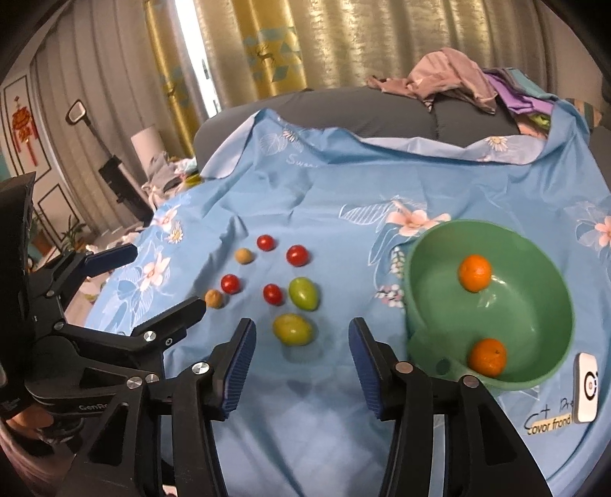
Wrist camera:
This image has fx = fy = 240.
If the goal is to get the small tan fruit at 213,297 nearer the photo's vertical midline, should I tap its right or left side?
left
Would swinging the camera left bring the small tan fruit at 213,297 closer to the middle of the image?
yes
